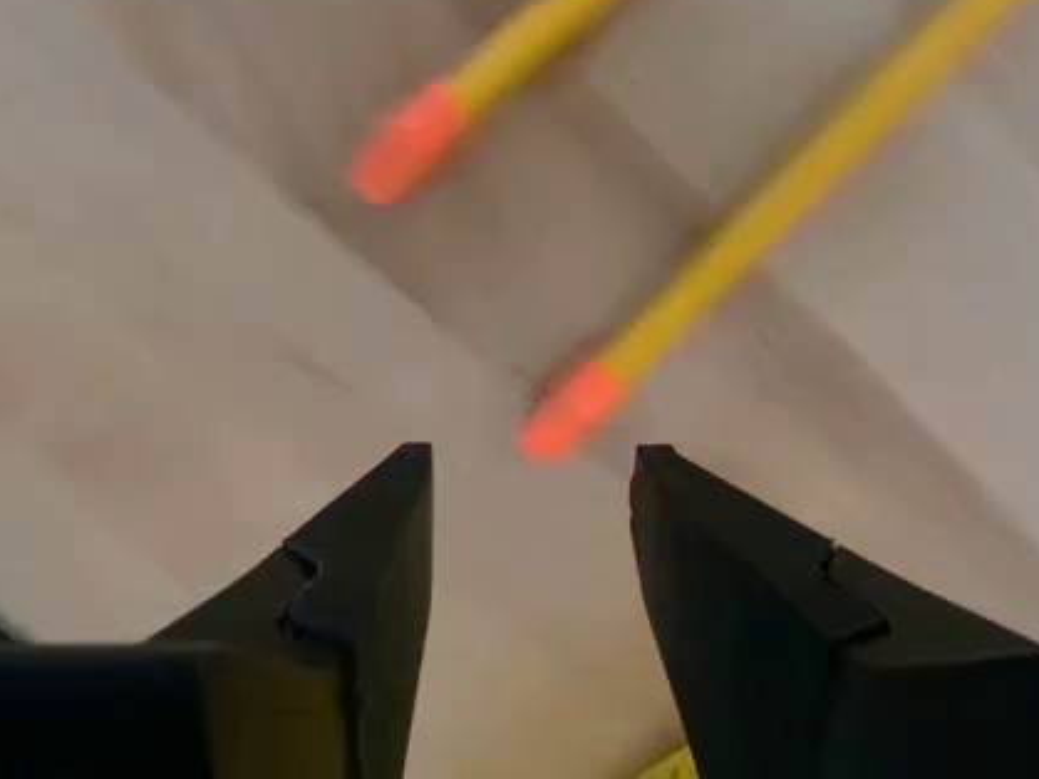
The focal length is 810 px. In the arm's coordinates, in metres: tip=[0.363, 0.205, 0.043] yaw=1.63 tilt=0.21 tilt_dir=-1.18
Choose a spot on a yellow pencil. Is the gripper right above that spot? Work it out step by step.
Yellow pencil: at (588, 393)
Spot straight below the gripper: (570, 331)
Error right in the picture ~ 0.004 m
Error up in the picture ~ -0.009 m
Picture right, in the arm's axes = (cos(yaw), sin(yaw)) = (cos(1.63), sin(1.63)) = (-0.059, 0.998)
Picture up, in the arm's axes = (-sin(yaw), cos(yaw)) = (-0.998, -0.059)
Move = error right * picture right + error up * picture up = 0.004 * (-0.059, 0.998) + (-0.009) * (-0.998, -0.059) = (0.009, 0.005) m
Goal = tip + move = (0.363, 0.205) + (0.009, 0.005) = (0.372, 0.210) m
Length of the move = sqrt(0.009**2 + 0.005**2) = 0.010 m
Lined up (within 0.02 m)? 0.010 < 0.02, so yes
